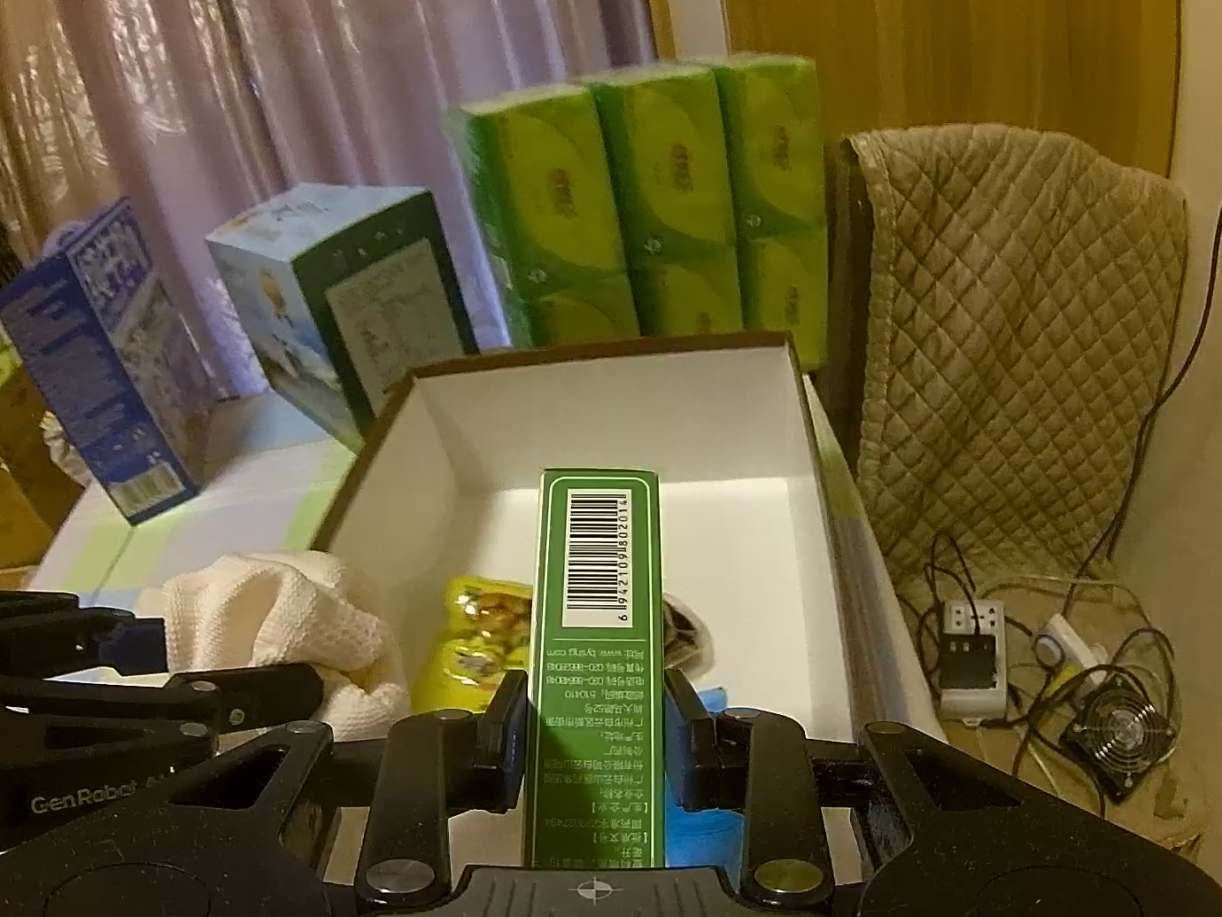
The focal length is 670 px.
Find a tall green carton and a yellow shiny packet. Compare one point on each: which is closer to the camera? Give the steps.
Tall green carton: pixel (596, 649), depth ≈ 13.4 cm
Yellow shiny packet: pixel (476, 649), depth ≈ 37.7 cm
Comparison: 13.4 < 37.7
Closer: tall green carton
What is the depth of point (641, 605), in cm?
13.8
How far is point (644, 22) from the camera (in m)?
1.00
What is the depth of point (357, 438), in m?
0.53
